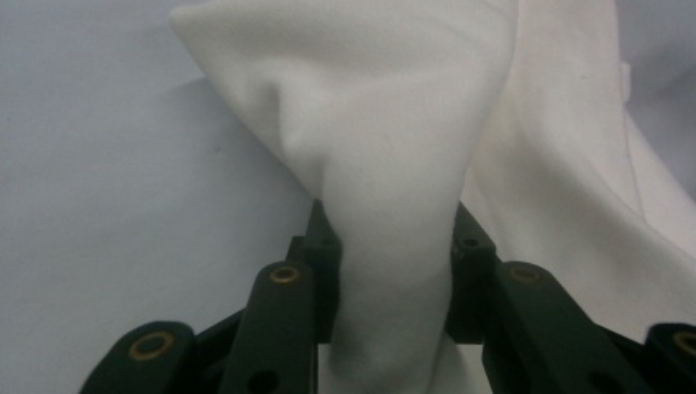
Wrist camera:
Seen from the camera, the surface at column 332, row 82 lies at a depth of 8.9 cm.
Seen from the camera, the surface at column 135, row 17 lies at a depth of 11.6 cm.
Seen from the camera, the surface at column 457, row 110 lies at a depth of 8.1 cm.
